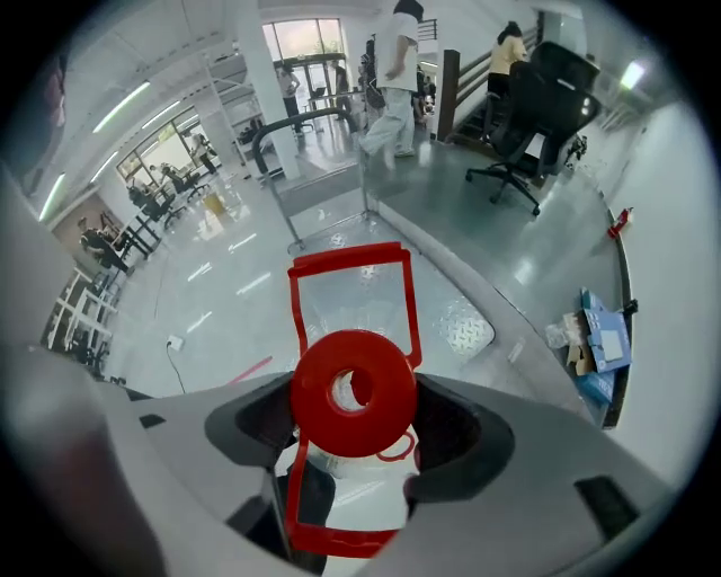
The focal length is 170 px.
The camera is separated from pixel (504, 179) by 93.8 cm.
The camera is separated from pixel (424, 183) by 113.3 cm.
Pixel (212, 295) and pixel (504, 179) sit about 249.0 cm from each other.
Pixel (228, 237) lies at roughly 154.6 cm from the camera.
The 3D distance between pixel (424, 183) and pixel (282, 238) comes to 125.6 cm.
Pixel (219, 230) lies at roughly 166.3 cm from the camera.
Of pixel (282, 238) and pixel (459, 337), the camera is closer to pixel (459, 337).
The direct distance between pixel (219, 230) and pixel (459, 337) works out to 252.8 cm.
